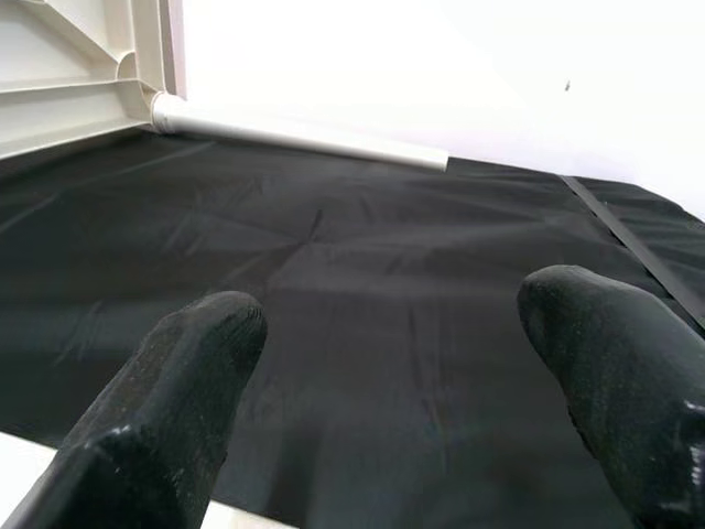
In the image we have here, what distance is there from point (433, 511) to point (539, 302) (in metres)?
0.105

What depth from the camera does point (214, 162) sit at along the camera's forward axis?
47.5 centimetres

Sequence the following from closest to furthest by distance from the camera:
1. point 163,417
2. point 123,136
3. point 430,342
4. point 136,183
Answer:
point 163,417, point 430,342, point 136,183, point 123,136

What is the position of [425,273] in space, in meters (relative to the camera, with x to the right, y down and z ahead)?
(0.053, 0.010, 0.301)

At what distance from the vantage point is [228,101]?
0.603 meters

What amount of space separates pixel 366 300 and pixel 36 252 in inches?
8.18

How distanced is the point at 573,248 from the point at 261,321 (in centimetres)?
34.2

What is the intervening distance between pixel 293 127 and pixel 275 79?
0.087m

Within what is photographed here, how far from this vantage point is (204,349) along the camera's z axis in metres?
0.072

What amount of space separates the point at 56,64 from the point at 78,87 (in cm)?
3.3

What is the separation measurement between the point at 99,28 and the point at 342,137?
28.0 centimetres

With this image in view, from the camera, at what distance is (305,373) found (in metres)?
0.215

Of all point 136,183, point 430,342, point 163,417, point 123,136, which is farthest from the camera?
point 123,136

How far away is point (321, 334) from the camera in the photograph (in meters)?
0.238

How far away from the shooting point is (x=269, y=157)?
0.512 metres

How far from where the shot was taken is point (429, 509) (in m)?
0.159

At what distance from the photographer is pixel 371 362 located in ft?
0.736

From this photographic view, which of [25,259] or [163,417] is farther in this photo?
[25,259]

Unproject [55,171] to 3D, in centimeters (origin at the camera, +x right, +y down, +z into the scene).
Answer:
(-26.6, -8.0, 40.3)

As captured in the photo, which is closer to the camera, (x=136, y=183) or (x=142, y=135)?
(x=136, y=183)

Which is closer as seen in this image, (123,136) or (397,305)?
(397,305)

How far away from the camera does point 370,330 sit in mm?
245

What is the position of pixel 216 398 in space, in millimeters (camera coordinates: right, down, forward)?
(-22, 24, 75)
